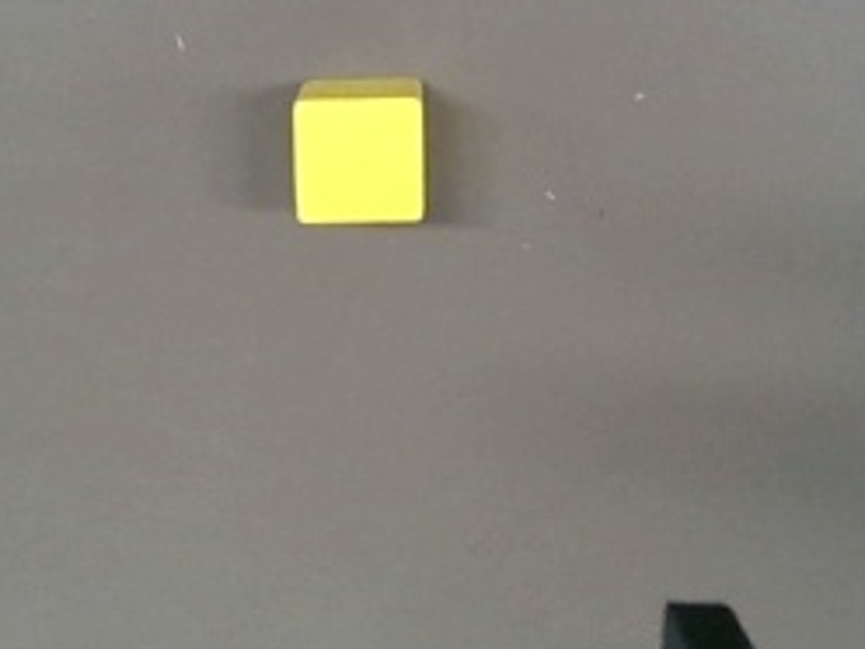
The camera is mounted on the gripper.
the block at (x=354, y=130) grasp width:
5.0 cm
